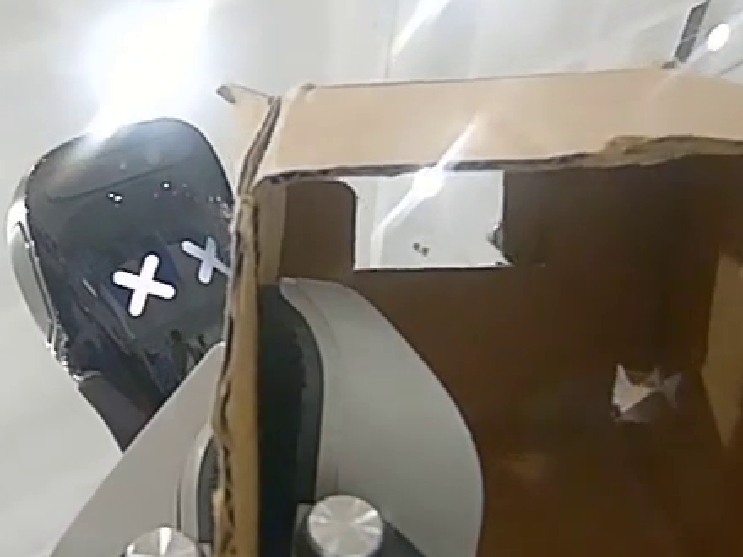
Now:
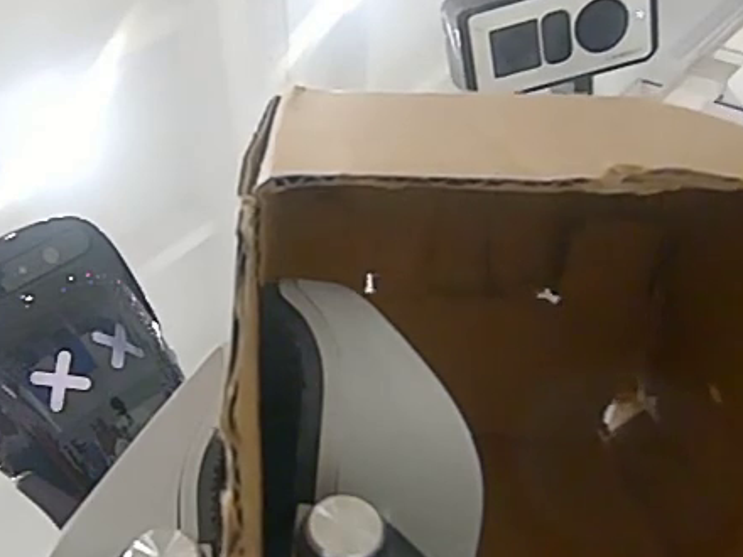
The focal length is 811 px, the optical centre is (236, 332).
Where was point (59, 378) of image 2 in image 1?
[143, 283]
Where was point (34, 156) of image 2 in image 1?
[124, 81]
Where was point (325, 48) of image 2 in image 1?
[436, 25]
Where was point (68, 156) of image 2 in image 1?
[157, 94]
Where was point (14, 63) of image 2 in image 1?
out of view
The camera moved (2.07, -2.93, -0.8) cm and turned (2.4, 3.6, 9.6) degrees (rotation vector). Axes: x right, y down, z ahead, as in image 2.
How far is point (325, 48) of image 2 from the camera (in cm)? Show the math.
Same point in image 1: (436, 25)
Lens distortion: small
With the camera's turn undone = (436, 25) rotated by (-2.4, -3.6, -9.6) degrees = (331, 42)
Disparity in x = 331 - 325 = 6 px, too small to triangulate
Depth by eye ≈ 461.7 cm
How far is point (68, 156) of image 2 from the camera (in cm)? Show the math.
Same point in image 1: (157, 94)
Lens distortion: small
With the camera's turn undone = (157, 94) rotated by (-2.4, -3.6, -9.6) degrees = (71, 149)
Disparity in y = 149 - 156 = -7 px, too small to triangulate
Depth by eye ≈ 406.1 cm
